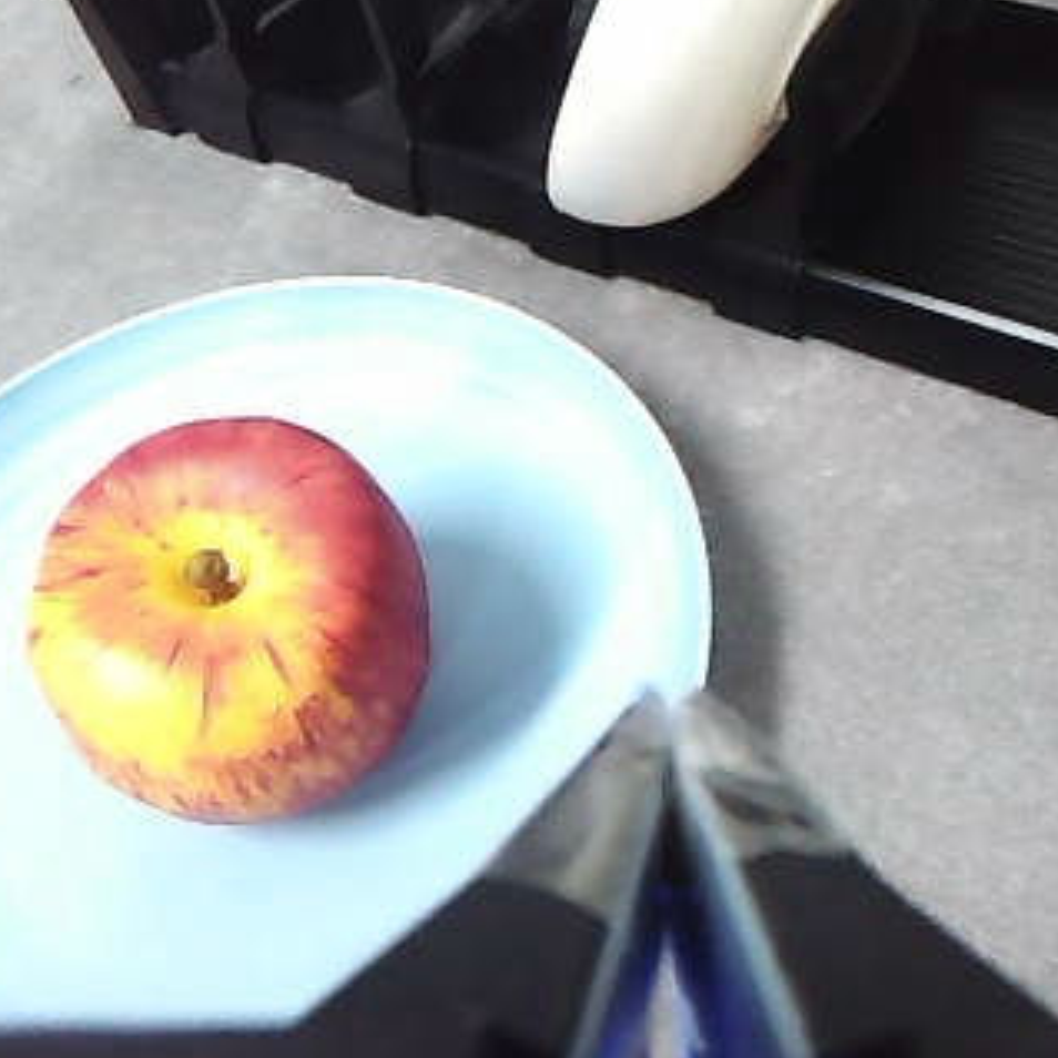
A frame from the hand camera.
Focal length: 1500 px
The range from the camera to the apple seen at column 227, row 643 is 0.25m.
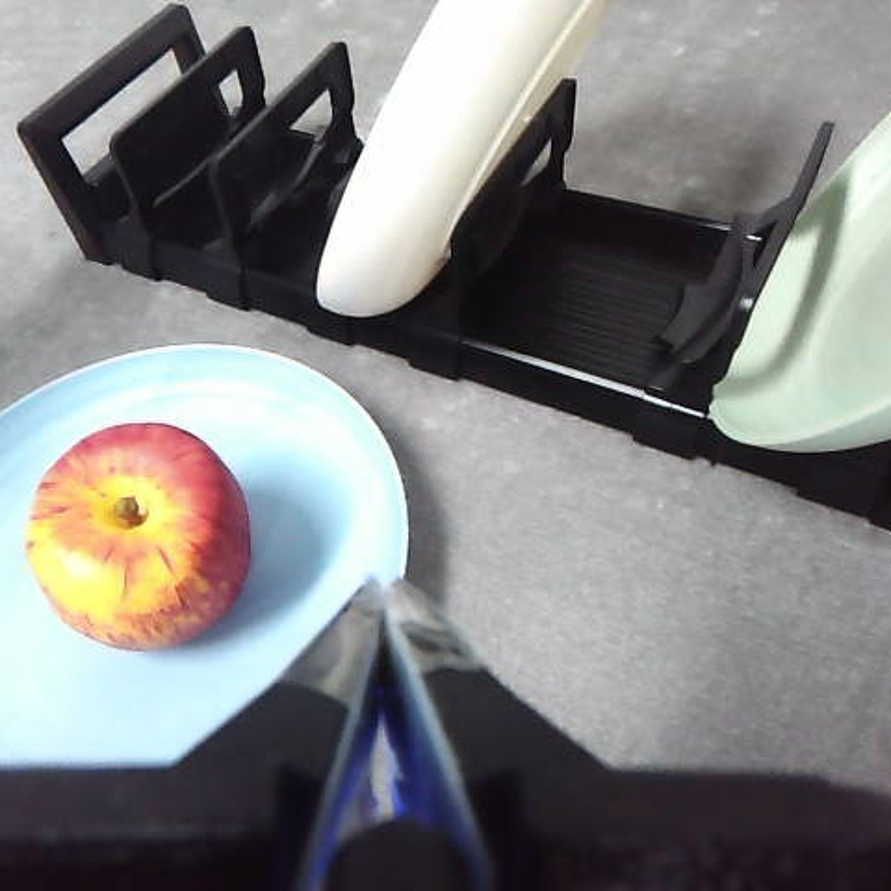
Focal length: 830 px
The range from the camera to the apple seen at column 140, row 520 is 0.26m.
